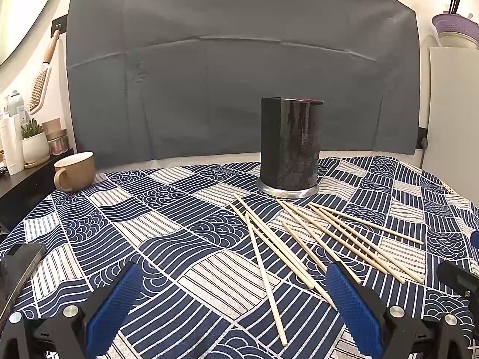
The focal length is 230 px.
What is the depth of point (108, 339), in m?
0.07
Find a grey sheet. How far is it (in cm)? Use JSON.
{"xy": [177, 48], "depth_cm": 46.1}
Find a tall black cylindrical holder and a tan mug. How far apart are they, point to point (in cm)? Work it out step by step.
Tall black cylindrical holder: pixel (289, 151), depth ≈ 35.2 cm
Tan mug: pixel (74, 171), depth ≈ 38.8 cm
Offset in the image plane ≈ 42.1 cm
Depth offset = 38.8 - 35.2 = 3.6 cm
Distance = √(offset in the image plane² + depth offset²) = √(42.1² + 3.6²) = 42.3 cm
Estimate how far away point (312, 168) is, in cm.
37.4
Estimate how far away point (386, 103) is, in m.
0.59
